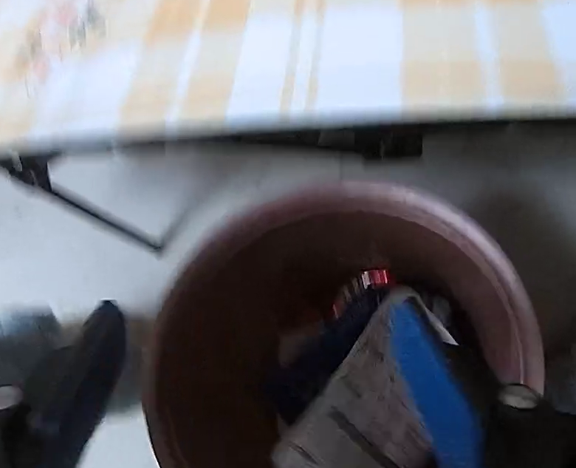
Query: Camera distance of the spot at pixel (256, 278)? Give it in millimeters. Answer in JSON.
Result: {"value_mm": 370}
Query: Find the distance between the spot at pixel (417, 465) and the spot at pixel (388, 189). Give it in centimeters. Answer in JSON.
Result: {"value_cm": 22.8}
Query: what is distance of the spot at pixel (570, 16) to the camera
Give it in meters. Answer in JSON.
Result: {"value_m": 0.113}
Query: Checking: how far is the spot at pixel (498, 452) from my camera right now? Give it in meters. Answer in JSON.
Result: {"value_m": 0.067}
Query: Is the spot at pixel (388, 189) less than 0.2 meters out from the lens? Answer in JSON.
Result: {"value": false}
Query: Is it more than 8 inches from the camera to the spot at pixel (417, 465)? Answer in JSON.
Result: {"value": true}
